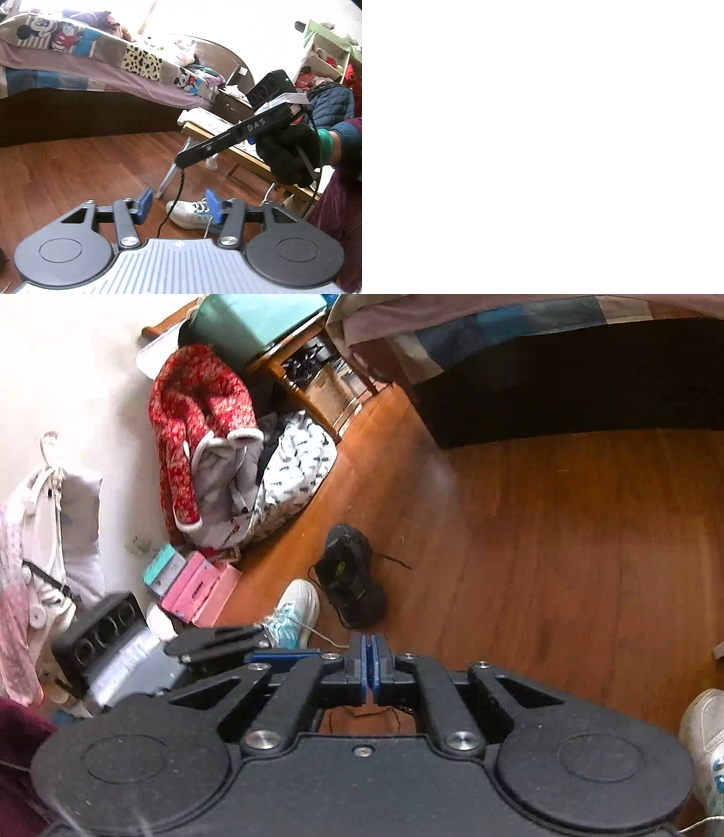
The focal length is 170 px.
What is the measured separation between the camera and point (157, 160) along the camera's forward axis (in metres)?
0.858

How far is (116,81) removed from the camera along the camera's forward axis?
0.708m

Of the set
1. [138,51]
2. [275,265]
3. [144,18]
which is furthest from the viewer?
[144,18]

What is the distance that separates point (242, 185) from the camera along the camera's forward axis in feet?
3.339

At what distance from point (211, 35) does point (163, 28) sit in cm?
87.4

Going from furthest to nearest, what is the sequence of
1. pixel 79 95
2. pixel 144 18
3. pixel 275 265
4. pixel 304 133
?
pixel 144 18
pixel 79 95
pixel 304 133
pixel 275 265

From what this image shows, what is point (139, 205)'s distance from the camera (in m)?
0.100

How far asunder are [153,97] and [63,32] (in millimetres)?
625

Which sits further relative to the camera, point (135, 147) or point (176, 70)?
point (176, 70)

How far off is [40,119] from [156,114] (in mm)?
704

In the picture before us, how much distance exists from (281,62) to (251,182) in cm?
137.8

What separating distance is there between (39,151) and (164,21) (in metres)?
2.685

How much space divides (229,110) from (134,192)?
4.122 ft

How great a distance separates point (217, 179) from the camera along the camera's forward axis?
959 millimetres

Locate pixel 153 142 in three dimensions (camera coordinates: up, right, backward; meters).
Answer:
(0.049, -0.155, -1.019)

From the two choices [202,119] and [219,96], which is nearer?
[202,119]

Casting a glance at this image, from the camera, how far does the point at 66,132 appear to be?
2.070 feet

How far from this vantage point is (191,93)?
131.3 centimetres

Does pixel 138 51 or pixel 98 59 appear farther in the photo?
pixel 138 51

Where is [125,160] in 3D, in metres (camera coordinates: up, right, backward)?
(-0.044, -0.239, -0.734)

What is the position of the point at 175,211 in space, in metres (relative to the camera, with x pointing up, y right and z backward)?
(-0.194, -0.012, -0.520)

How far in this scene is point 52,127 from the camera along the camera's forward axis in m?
0.558

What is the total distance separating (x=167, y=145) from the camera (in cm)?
108.1
